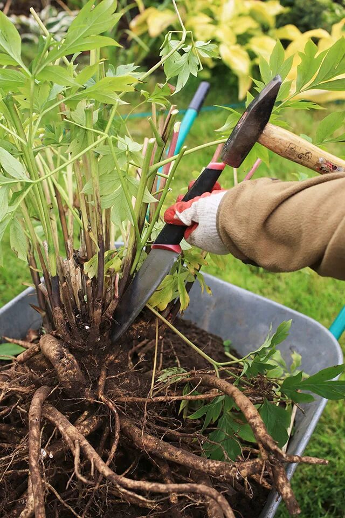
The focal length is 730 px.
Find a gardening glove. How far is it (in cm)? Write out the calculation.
Pixel: (199, 219)
Edge pixels: (189, 184), (213, 253)
Apparent size = sqrt((213 - 189)^2 + (253 - 184)^2) = 73 px
Actual size ≈ 11.6 cm
Depth = focal length * actual size / apparent size = 730 * 11.6 / 73 = 116.0 cm
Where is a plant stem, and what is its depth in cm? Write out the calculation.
Pixel: (96, 208)
Edge pixels: (90, 106), (101, 301)
Apparent size = sqrt((101 - 90)^2 + (301 - 106)^2) = 195 px
Actual size ≈ 32.7 cm
Depth = focal length * actual size / apparent size = 730 * 32.7 / 195 = 122.4 cm
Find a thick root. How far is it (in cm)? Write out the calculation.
Pixel: (64, 366)
Edge pixels: (45, 334), (82, 396)
Apparent size = sqrt((82 - 45)^2 + (396 - 334)^2) = 72 px
Actual size ≈ 12.2 cm
Depth = focal length * actual size / apparent size = 730 * 12.2 / 72 = 123.7 cm
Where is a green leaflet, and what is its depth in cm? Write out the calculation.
Pixel: (179, 63)
Edge pixels: (168, 37), (186, 82)
Apparent size = sqrt((186 - 168)^2 + (82 - 37)^2) = 48 px
Actual size ≈ 7.9 cm
Depth = focal length * actual size / apparent size = 730 * 7.9 / 48 = 120.1 cm
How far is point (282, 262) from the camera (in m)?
1.090
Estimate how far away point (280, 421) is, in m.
1.214
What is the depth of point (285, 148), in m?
1.139
